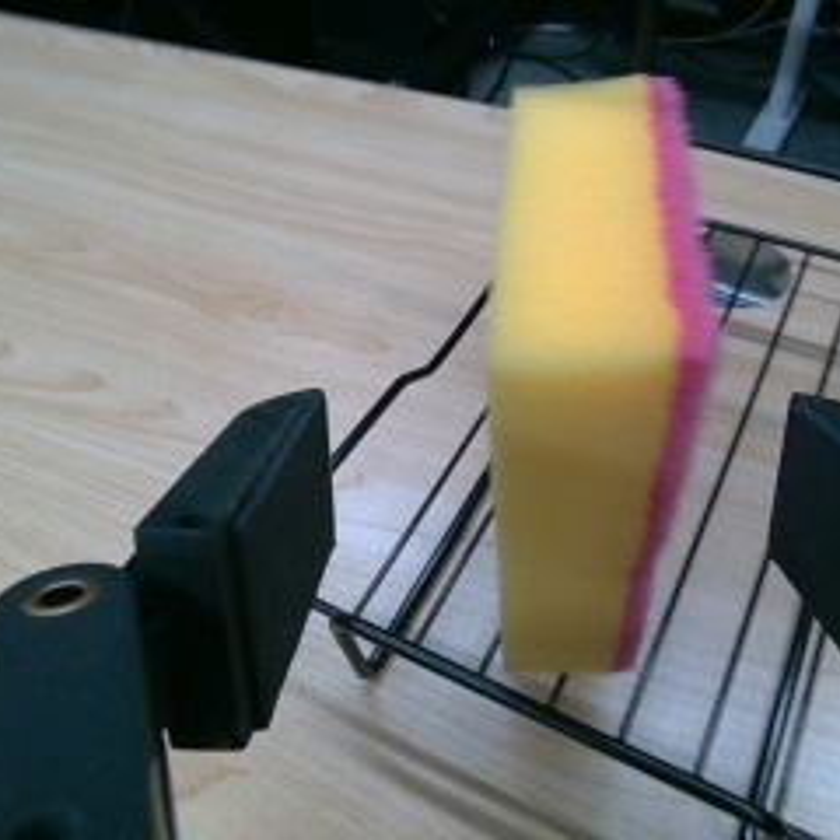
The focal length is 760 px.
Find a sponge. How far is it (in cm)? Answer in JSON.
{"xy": [603, 323], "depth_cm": 9.9}
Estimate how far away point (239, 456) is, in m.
0.081
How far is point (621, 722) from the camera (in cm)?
20.5
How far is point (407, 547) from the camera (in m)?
0.241
